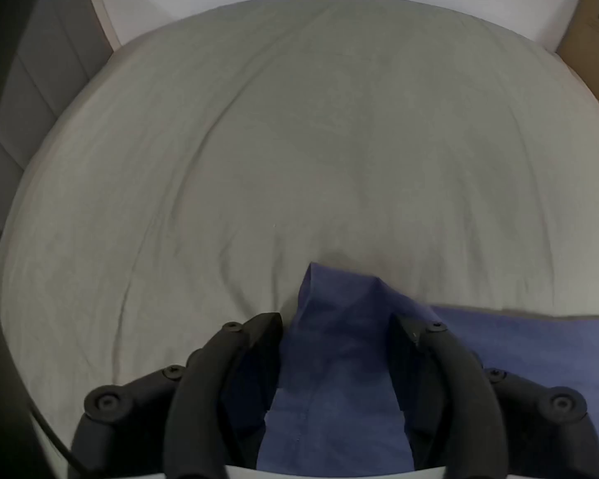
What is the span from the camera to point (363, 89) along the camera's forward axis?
164 mm

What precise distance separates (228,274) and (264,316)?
0.029 metres

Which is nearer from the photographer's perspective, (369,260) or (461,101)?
(369,260)

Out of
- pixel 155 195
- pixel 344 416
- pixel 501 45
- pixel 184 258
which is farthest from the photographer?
pixel 501 45

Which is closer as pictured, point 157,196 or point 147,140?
point 157,196

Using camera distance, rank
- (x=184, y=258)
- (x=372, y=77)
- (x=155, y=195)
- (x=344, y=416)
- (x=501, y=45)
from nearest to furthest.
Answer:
(x=344, y=416) → (x=184, y=258) → (x=155, y=195) → (x=372, y=77) → (x=501, y=45)

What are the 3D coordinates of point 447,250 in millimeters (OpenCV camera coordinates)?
(79, 8, 110)

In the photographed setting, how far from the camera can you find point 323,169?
0.138m

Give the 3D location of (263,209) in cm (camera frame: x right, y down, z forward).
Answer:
(-2.0, -1.7, 13.2)

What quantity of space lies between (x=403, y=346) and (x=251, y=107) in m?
0.193

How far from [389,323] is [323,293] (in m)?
0.038

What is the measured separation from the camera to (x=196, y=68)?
8.57 inches

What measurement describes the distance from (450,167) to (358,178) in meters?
0.066

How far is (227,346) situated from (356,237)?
8.0 centimetres

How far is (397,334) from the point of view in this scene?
9.9cm

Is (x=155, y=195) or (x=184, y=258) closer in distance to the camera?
(x=184, y=258)

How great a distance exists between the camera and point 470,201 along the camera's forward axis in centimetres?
11.8

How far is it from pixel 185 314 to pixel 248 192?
0.079m

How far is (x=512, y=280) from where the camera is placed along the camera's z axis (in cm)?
9.6

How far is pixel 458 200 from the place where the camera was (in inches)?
4.68

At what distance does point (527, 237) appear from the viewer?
10.3cm

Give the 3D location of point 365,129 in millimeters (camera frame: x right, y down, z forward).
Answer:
(45, -77, 147)

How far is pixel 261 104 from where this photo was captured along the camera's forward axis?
16.9 centimetres
